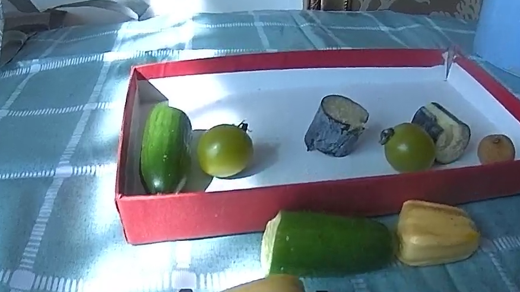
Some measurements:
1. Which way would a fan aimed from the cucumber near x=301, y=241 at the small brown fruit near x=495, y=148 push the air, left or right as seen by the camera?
Right
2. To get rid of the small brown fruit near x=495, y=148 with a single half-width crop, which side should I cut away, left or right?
Right
